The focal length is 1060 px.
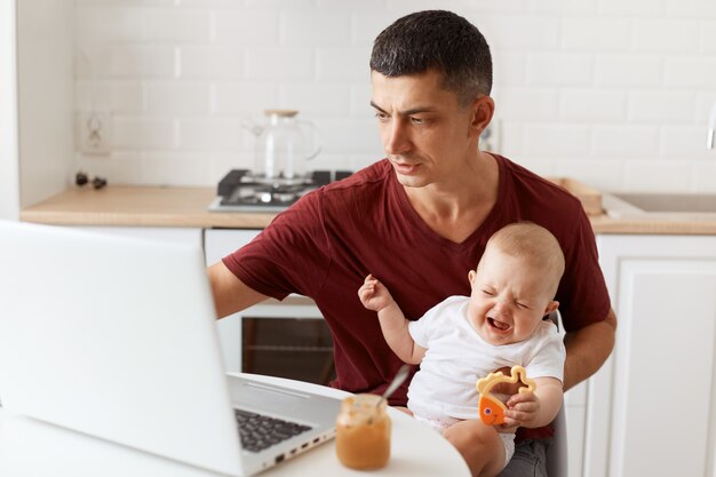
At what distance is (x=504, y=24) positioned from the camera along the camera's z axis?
133 inches

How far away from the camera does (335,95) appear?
134 inches

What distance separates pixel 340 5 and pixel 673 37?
1.07 meters

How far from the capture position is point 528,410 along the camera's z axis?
1562mm

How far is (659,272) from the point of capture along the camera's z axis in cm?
288

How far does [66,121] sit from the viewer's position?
132 inches

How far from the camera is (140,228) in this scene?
9.50 feet

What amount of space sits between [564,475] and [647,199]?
1768 mm

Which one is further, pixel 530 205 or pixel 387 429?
pixel 530 205

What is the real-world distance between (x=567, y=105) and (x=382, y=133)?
1.73 m

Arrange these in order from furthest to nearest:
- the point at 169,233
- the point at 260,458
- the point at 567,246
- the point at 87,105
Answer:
the point at 87,105 > the point at 169,233 > the point at 567,246 > the point at 260,458

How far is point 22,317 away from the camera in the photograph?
53.5 inches

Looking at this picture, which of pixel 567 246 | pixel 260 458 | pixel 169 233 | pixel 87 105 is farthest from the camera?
pixel 87 105

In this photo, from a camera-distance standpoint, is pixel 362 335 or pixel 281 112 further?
pixel 281 112

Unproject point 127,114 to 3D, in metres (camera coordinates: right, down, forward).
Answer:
(-0.74, -0.40, 3.42)

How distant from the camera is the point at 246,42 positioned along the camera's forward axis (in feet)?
11.1

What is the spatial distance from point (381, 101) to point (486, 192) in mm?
305

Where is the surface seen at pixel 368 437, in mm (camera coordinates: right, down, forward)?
(14, 249, 1322)

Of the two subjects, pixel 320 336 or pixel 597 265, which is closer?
pixel 597 265

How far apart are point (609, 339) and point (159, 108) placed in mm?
1911

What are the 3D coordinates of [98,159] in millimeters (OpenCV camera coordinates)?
(-842, -257, 3441)

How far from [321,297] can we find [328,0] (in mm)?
1584

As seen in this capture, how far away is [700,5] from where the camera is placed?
3379 mm
